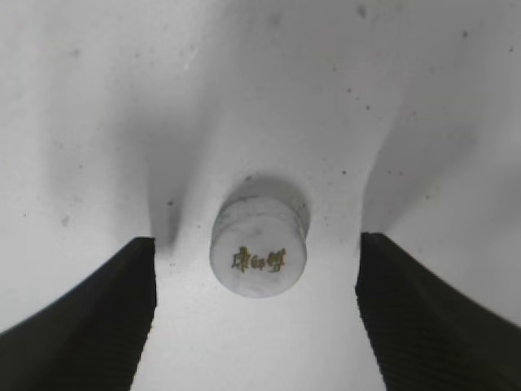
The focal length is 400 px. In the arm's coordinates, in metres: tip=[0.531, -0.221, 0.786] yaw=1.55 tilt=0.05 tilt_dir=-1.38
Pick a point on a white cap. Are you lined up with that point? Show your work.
White cap: at (257, 252)
Spot straight below the gripper: (258, 264)
Error right in the picture ≈ 0.000 m
Error up in the picture ≈ 0.010 m
Picture right, in the arm's axes = (cos(yaw), sin(yaw)) = (cos(1.55), sin(1.55)) = (0.021, 1.000)
Picture up, in the arm's axes = (-sin(yaw), cos(yaw)) = (-1.000, 0.021)
Move = error right * picture right + error up * picture up = 0.000 * (0.021, 1.000) + 0.010 * (-1.000, 0.021) = (-0.010, 0.000) m
New position = tip + move = (0.531, -0.221) + (-0.010, 0.000) = (0.521, -0.221) m
Length of the move = sqrt((-0.010)^2 + 0.000^2) = 0.010 m
Lined up (within 0.02 m)? 0.010 < 0.02, so yes
